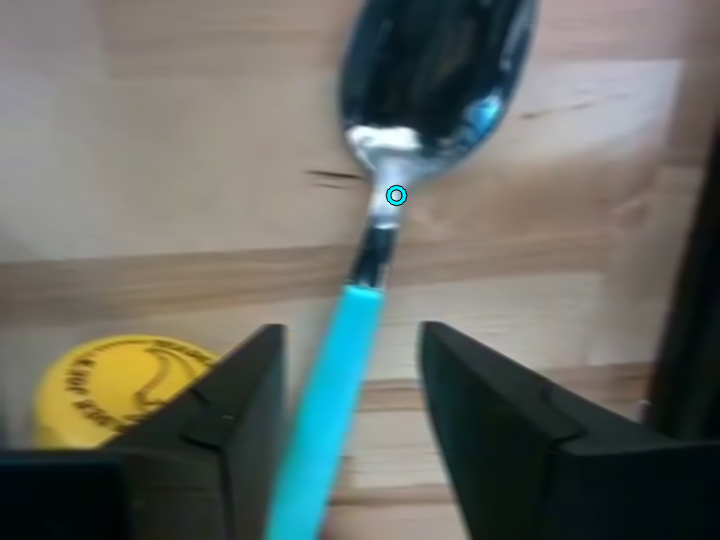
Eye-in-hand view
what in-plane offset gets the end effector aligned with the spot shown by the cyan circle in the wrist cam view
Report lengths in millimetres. right by 10 and up by 29
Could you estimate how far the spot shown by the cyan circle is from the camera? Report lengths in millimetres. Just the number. 124
